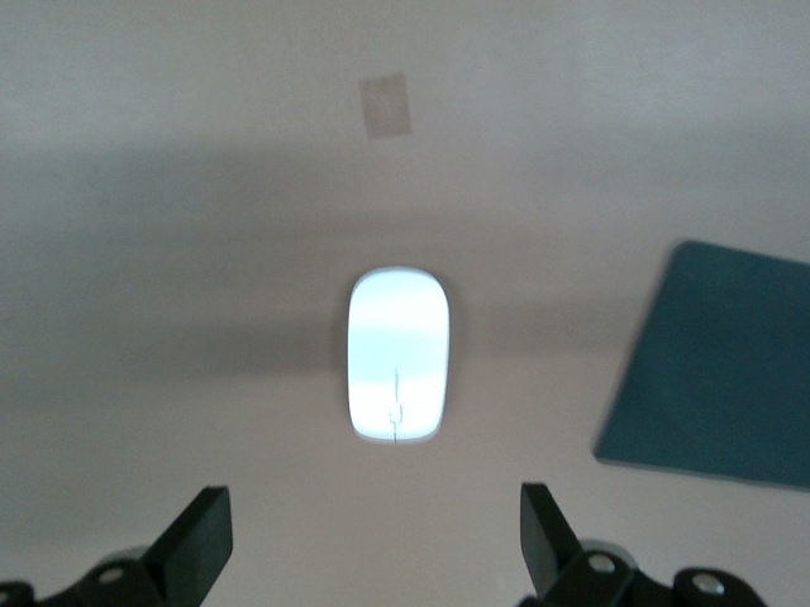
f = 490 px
Could you tell me the width of the mouse at (398, 357)? Just about 6.1 centimeters.
How far away does the mouse at (398, 357) sit from the point where this was shot? About 29.5 centimeters.
